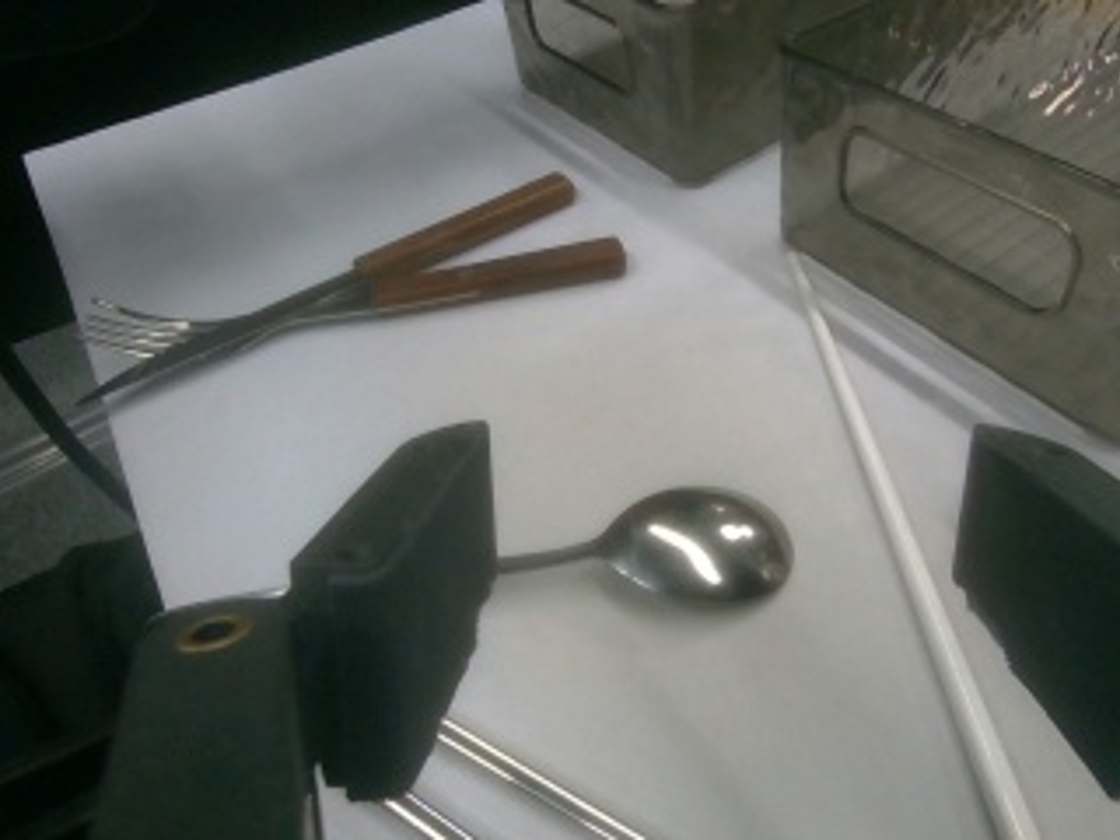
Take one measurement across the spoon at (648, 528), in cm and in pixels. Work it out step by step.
Physical size ≈ 2.5 cm
Endpoints: (641, 584), (654, 494)
Size in pixels = √((654 − 641)² + (584 − 494)²) = 91 px
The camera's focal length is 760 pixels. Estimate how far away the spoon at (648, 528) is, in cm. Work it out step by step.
Depth = focal length × physical size ÷ size in pixels = 760 × 2.5 ÷ 91 = 20.9 cm
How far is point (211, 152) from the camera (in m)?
0.395
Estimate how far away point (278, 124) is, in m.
0.408
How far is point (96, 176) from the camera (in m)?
0.387
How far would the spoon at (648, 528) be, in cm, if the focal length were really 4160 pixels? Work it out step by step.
Depth = focal length × physical size ÷ size in pixels = 4160 × 2.5 ÷ 91 = 114.3 cm
